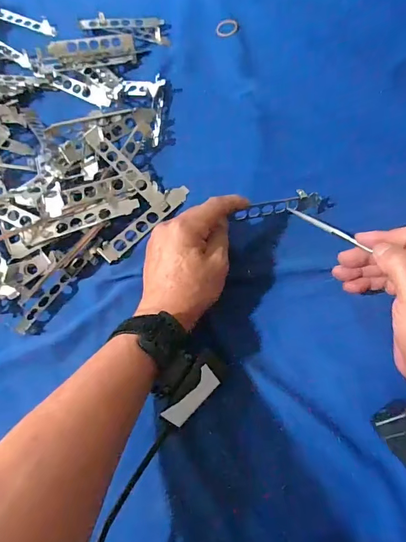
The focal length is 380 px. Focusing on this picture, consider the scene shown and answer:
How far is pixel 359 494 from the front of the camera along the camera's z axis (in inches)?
11.59

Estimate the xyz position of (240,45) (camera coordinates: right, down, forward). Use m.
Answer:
(0.051, -0.308, 0.521)

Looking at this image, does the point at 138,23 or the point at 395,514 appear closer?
the point at 395,514

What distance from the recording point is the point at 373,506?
0.289m

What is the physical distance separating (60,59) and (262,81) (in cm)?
27.1

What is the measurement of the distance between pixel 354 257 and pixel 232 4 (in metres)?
0.449

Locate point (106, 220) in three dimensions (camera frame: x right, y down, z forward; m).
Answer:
(-0.100, -0.053, 0.395)

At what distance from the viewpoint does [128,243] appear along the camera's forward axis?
396mm

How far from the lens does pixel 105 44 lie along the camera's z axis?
520mm

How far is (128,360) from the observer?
0.257 metres

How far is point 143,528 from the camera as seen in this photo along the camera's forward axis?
296 mm

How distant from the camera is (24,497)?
0.176 metres

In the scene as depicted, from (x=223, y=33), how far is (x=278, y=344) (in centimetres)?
44.3

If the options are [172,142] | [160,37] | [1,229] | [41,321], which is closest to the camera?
[41,321]

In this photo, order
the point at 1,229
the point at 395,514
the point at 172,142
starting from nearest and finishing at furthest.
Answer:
1. the point at 395,514
2. the point at 1,229
3. the point at 172,142

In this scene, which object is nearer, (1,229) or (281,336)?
(281,336)

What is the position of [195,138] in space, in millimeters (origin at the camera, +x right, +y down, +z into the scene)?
(-9, -161, 463)

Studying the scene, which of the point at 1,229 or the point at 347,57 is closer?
the point at 1,229

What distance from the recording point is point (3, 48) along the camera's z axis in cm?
54.0

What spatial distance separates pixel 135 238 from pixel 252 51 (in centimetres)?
31.8

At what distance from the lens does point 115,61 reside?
513mm

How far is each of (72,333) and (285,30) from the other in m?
0.492

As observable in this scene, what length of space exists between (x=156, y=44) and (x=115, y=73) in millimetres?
81
